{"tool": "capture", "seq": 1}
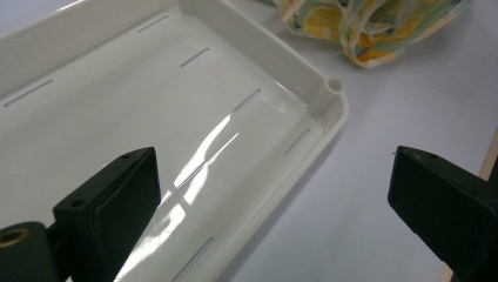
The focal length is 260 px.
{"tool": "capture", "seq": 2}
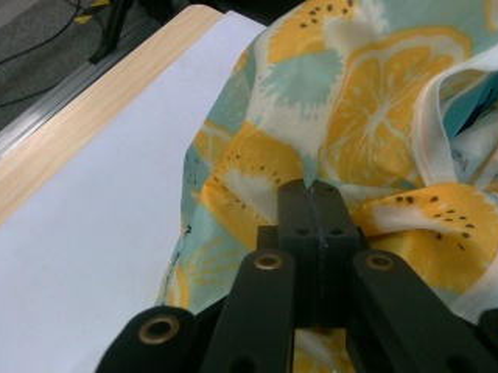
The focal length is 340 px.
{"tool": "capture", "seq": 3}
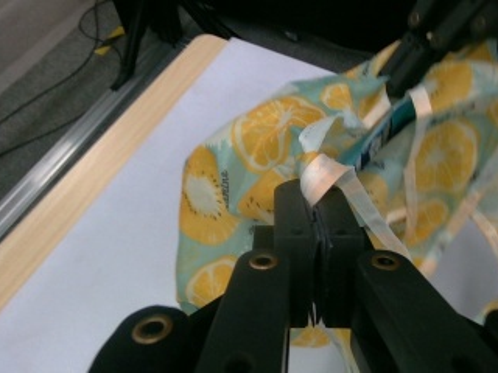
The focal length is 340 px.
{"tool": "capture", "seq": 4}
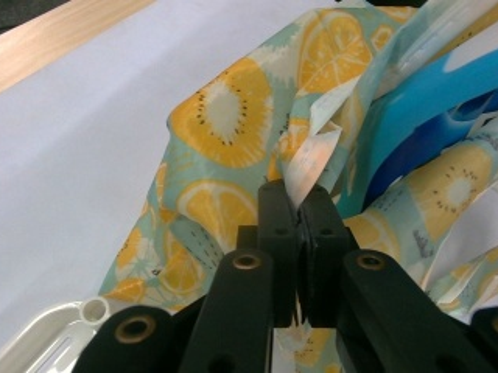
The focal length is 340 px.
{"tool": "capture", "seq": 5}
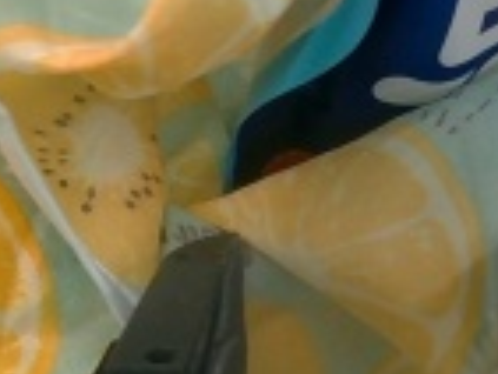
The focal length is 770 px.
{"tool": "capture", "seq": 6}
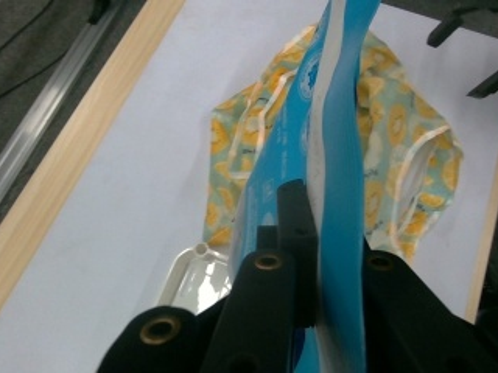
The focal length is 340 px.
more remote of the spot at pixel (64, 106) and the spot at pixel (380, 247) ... spot at pixel (64, 106)
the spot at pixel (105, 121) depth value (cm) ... 47.8
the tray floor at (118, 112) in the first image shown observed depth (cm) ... 19.8
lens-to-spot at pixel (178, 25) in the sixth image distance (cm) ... 51.3
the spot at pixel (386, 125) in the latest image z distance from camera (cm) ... 34.8
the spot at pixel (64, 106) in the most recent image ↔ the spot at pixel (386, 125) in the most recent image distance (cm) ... 118.7
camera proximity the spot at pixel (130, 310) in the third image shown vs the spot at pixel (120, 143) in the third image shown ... spot at pixel (130, 310) in the third image shown
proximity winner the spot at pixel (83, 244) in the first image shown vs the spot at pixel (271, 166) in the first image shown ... spot at pixel (83, 244) in the first image shown
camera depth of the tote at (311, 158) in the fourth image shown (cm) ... 10.5
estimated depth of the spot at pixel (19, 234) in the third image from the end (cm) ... 24.6
